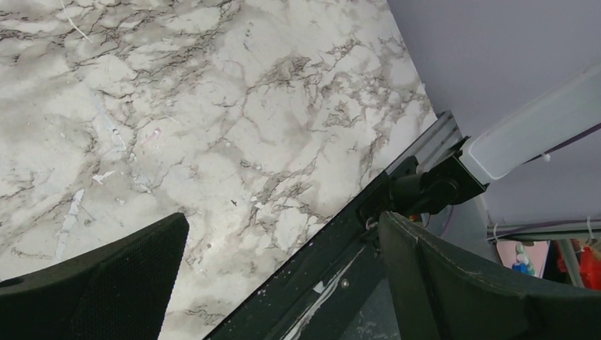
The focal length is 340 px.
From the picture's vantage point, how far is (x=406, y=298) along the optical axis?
4.52 inches

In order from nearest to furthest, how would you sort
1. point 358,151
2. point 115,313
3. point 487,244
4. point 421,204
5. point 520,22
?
1. point 115,313
2. point 421,204
3. point 358,151
4. point 520,22
5. point 487,244

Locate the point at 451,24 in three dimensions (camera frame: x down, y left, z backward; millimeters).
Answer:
(-288, -299, -670)

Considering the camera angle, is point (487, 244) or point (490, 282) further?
point (487, 244)

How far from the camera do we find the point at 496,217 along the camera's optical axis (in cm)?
78.6

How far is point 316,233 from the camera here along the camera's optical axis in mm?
434

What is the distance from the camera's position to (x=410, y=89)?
0.670 m

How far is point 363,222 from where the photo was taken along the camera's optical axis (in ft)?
1.612

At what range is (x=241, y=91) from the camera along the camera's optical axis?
0.403 meters

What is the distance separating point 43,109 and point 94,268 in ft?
0.837

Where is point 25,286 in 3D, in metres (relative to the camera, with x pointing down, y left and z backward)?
(0.024, 0.057, -0.068)

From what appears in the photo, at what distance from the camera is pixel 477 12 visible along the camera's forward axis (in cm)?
63.5

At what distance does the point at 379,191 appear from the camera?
1.728 feet

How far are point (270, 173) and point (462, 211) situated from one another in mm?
485

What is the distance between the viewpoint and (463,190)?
44.0cm

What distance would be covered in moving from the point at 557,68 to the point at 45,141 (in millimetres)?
755

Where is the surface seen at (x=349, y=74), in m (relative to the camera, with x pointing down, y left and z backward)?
(-0.154, -0.079, -0.548)

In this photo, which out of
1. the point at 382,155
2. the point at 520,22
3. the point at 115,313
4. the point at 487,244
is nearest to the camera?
the point at 115,313

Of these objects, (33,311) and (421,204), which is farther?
(421,204)

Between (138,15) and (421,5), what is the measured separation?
56.5 cm

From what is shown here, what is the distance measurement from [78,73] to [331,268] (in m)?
0.349

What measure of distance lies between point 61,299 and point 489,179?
0.455 metres
